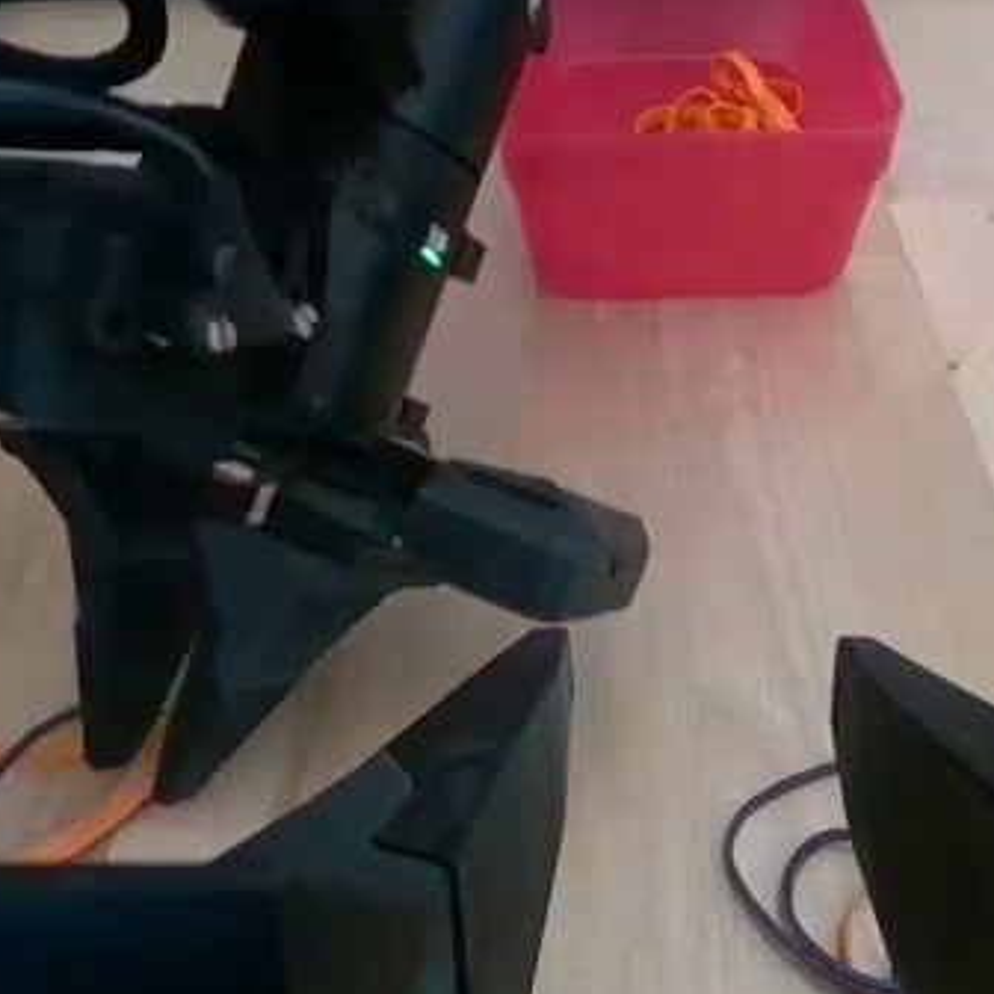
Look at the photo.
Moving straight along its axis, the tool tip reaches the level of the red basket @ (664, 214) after 22.4 cm.
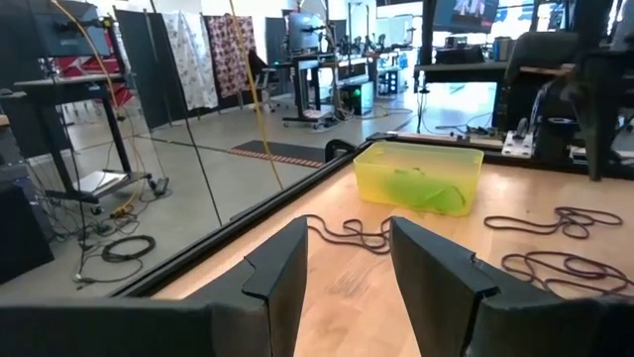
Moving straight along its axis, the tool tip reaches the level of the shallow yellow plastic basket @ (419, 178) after 34.2 cm.
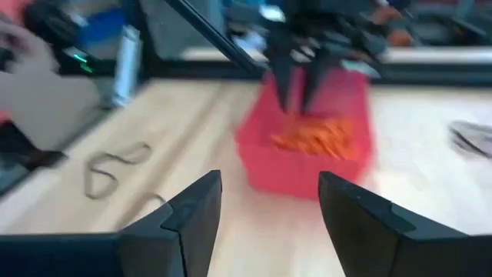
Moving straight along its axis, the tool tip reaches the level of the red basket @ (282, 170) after 11.5 cm.
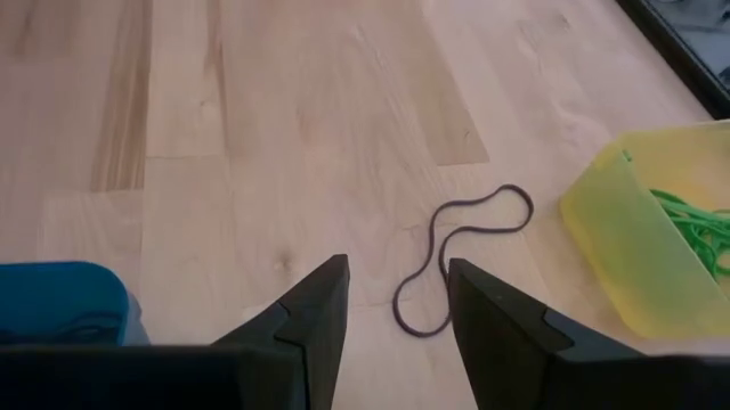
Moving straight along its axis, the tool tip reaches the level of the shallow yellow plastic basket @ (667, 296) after 8.1 cm.
